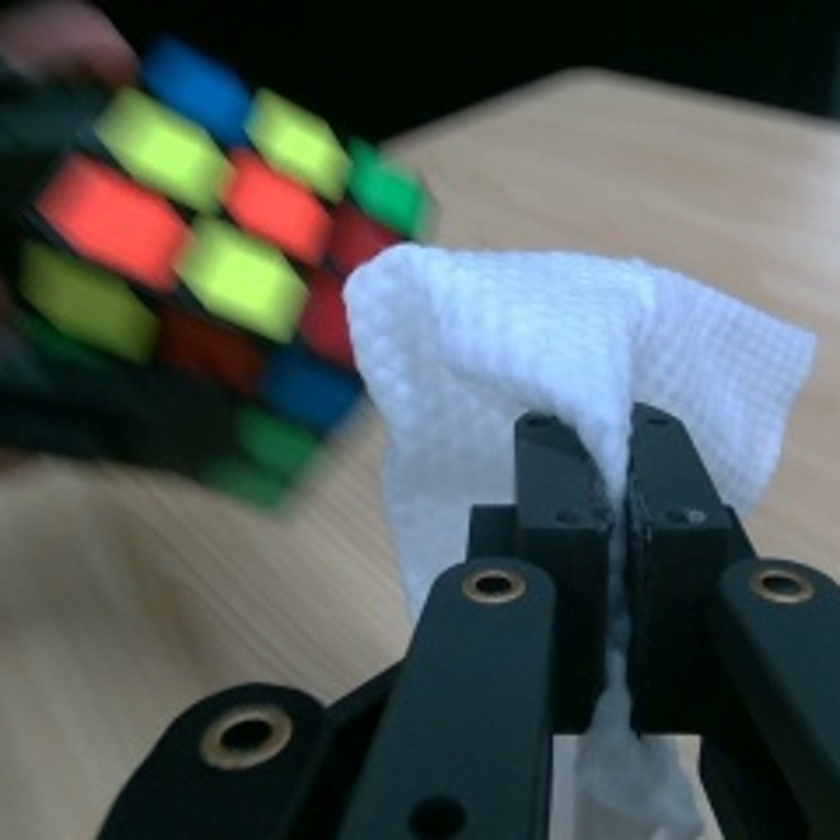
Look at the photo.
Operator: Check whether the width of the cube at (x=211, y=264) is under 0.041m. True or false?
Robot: True.
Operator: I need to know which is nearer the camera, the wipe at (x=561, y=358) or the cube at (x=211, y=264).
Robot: wipe
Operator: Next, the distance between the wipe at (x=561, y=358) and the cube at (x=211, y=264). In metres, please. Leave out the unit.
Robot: 0.074
